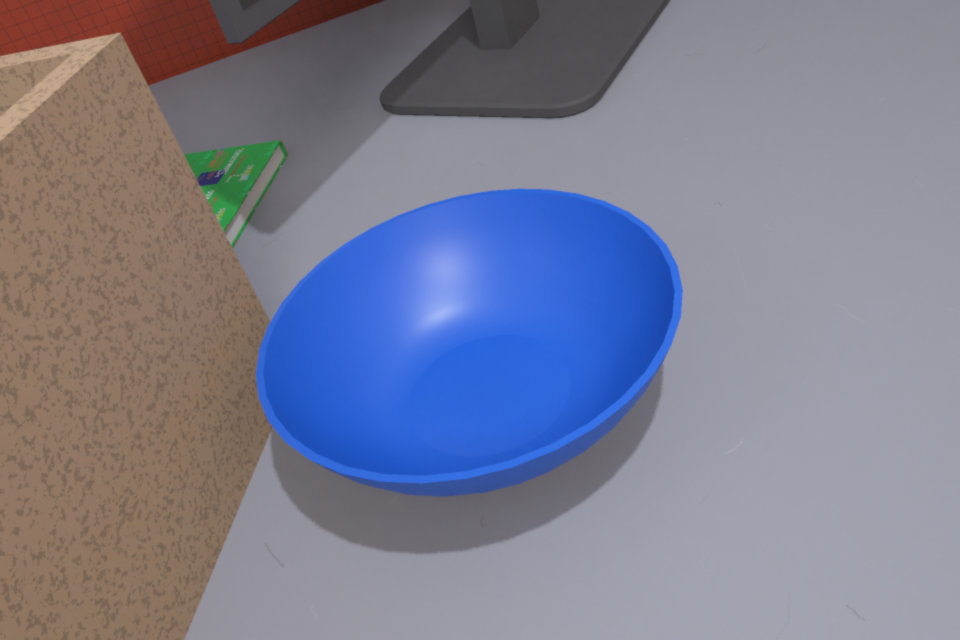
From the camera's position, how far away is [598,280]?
0.36 m

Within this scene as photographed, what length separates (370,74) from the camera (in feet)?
2.16

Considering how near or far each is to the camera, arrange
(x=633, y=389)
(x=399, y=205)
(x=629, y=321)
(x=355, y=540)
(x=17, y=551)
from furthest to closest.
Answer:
(x=399, y=205)
(x=629, y=321)
(x=355, y=540)
(x=633, y=389)
(x=17, y=551)

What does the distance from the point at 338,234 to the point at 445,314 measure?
0.417 feet

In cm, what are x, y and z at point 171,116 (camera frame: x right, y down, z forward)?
(-25.8, -17.0, 68.8)

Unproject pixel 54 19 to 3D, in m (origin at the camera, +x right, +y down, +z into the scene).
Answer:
(-0.372, -0.262, 0.720)

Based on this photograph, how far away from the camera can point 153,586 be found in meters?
0.28

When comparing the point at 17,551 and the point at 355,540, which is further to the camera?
the point at 355,540

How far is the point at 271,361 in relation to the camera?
0.33m

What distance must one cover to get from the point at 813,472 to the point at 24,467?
25.4 centimetres

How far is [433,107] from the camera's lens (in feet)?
1.86

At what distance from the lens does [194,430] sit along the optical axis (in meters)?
0.32

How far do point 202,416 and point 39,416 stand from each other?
0.08 m

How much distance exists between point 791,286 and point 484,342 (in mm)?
139

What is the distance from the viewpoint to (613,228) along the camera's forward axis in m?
0.35

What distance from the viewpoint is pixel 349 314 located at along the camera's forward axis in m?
0.37

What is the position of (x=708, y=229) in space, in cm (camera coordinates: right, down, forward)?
(11.3, -4.5, 40.9)

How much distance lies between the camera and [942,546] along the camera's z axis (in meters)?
0.26

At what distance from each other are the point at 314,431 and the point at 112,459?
0.07 m

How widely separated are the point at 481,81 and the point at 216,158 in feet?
0.63

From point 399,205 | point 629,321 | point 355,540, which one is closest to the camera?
point 355,540

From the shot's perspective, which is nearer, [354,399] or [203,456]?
[203,456]

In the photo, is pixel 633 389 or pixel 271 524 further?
pixel 271 524
